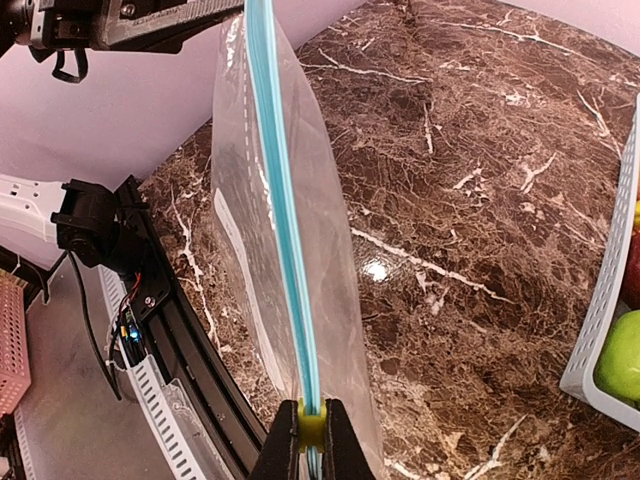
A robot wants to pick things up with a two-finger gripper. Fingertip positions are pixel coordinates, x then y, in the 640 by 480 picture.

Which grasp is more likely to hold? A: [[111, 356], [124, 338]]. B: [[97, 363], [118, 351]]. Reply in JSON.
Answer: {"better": "B", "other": "finger_hits_object"}

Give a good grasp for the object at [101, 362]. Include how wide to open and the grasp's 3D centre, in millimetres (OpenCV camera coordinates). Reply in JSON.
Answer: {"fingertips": [[97, 371], [118, 347]], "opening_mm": 55, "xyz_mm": [-274, 161, 388]}

